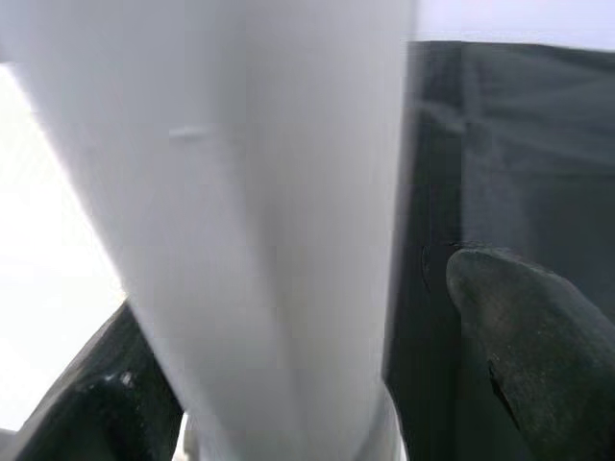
- distance from camera to the surface at column 582, row 42: 397 mm
- the surface at column 582, row 42 to the surface at column 534, row 413 dist: 466 mm
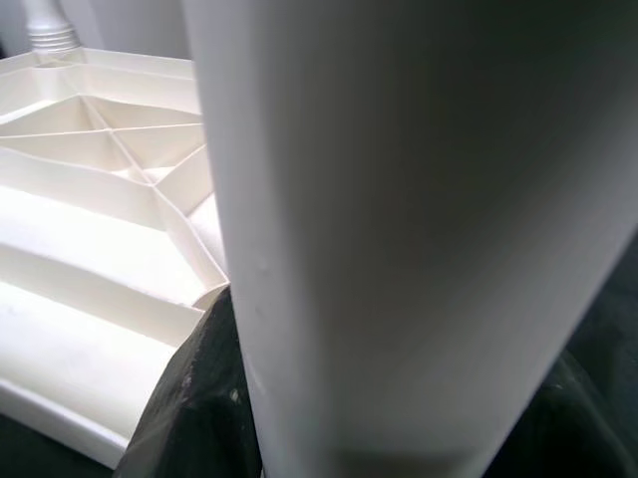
- distance from camera to the surface at column 529, row 31: 38 mm
- the surface at column 505, row 141 to the surface at column 528, row 149 dist: 3 mm
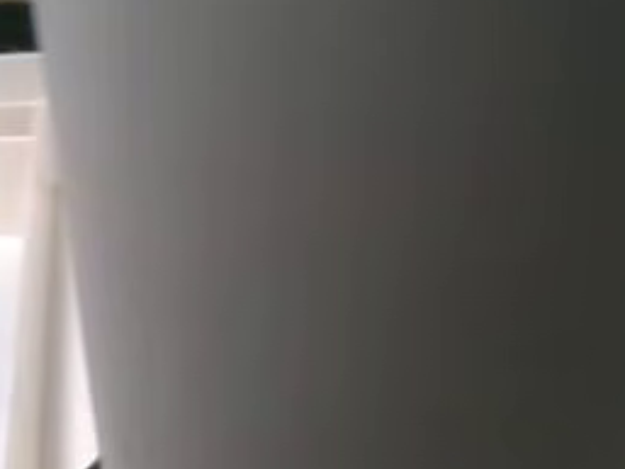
- distance from camera to the surface at column 594, row 195: 43 mm
- the surface at column 594, row 195 to the surface at column 446, row 10 dist: 10 mm
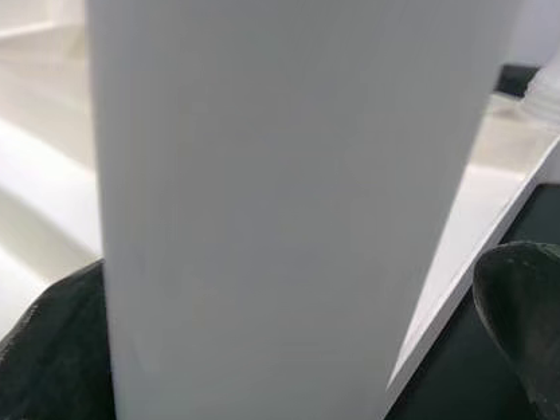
- distance from camera to the surface at column 153, row 316: 58 mm
- the surface at column 153, row 316 to the surface at column 198, row 388 dist: 10 mm
